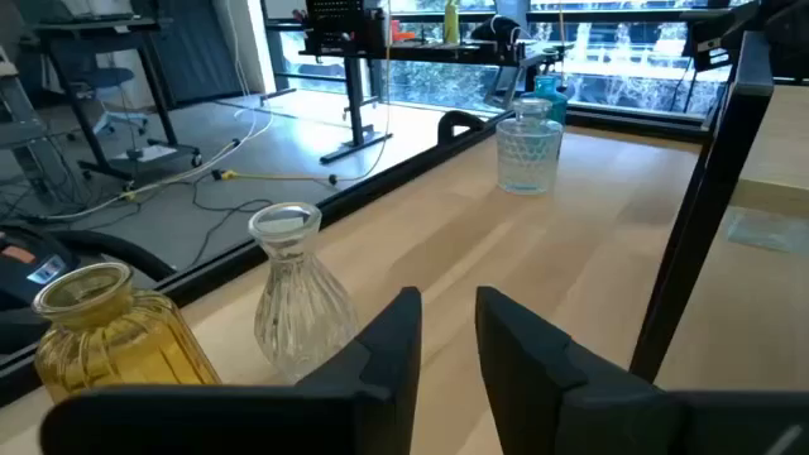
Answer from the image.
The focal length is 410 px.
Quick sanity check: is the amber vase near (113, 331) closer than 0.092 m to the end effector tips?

No.

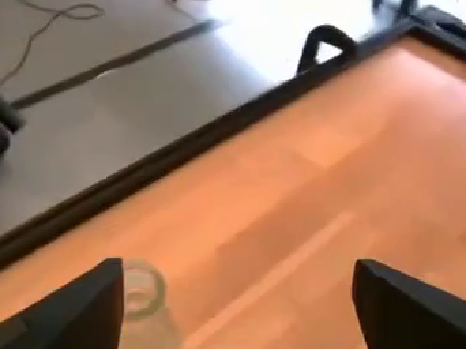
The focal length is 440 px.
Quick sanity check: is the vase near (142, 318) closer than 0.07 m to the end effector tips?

No.

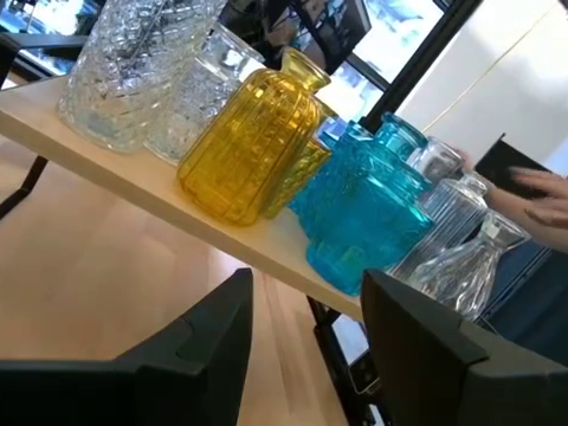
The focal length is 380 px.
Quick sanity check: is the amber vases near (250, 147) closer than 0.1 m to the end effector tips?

No.

